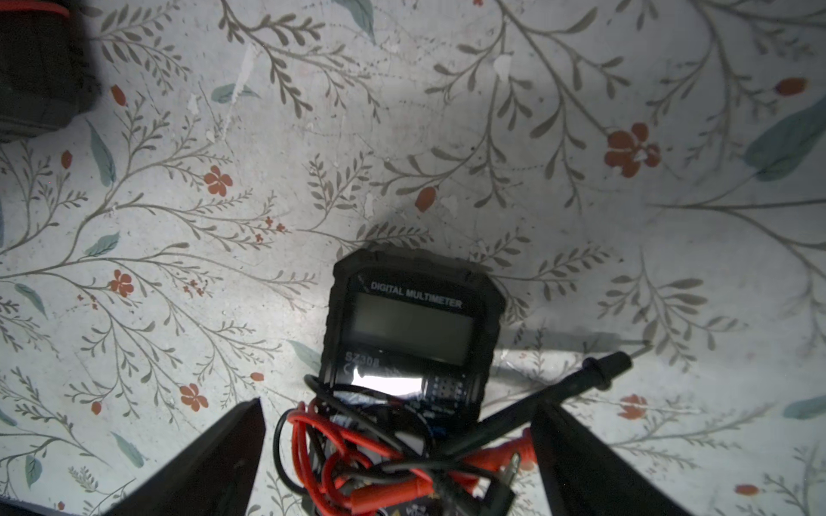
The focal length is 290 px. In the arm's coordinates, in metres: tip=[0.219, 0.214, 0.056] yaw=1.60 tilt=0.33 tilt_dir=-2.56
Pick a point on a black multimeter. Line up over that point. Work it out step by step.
Black multimeter: at (417, 307)
Spot straight below the gripper: (412, 380)
Error right in the picture ≈ 0.001 m
Error up in the picture ≈ 0.028 m
Picture right, in the arm's axes = (cos(yaw), sin(yaw)) = (cos(1.60), sin(1.60)) = (-0.029, 1.000)
Picture up, in the arm's axes = (-sin(yaw), cos(yaw)) = (-1.000, -0.029)
Move = error right × picture right + error up × picture up = 0.001 × (-0.029, 1.000) + 0.028 × (-1.000, -0.029) = (-0.028, 0.000) m
Goal = tip + move = (0.219, 0.214) + (-0.028, 0.000) = (0.191, 0.214) m
Length of the move = √((-0.028)² + 0.000²) = 0.028 m
Already lined up (within 0.02 m)? 0.028 ≥ 0.02, so no
